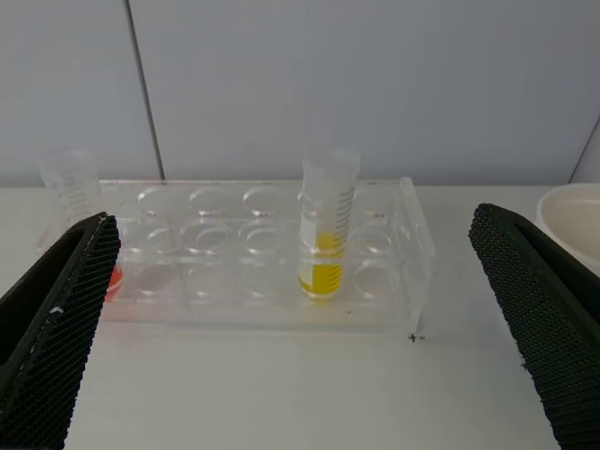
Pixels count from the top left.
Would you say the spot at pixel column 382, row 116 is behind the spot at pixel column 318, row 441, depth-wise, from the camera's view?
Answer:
Yes.
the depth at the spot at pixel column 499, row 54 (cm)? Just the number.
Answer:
39.6
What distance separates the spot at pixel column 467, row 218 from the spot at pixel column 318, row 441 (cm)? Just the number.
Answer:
23.9
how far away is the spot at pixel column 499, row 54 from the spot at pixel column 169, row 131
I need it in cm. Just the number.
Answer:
28.7
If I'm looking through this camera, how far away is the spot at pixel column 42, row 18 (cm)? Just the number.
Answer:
36.1
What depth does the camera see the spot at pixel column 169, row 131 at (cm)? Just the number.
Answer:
42.8
